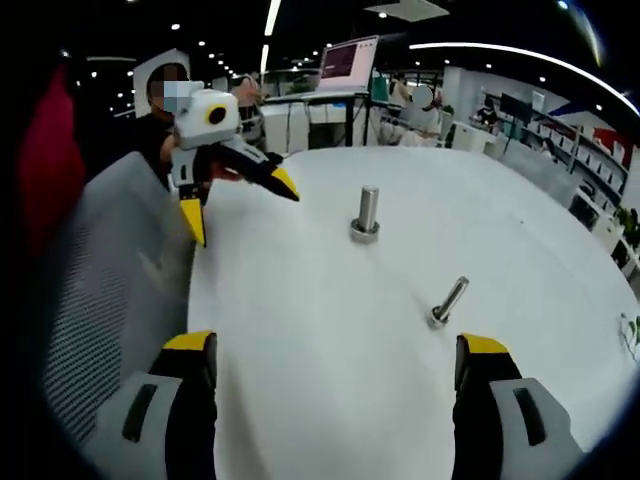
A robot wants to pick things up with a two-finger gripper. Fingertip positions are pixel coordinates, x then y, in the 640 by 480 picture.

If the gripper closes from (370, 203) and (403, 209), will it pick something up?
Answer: No

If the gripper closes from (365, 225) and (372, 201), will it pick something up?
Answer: Yes

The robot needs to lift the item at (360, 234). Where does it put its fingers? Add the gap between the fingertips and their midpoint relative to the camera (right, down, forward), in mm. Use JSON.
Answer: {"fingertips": [[350, 209], [385, 215]], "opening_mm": 42, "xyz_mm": [48, -38, 244]}

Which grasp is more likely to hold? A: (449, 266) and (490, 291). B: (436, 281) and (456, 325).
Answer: B

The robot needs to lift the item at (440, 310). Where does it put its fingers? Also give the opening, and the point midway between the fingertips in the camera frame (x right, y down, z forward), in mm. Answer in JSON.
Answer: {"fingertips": [[435, 298], [464, 306]], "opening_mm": 29, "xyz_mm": [104, 50, 154]}

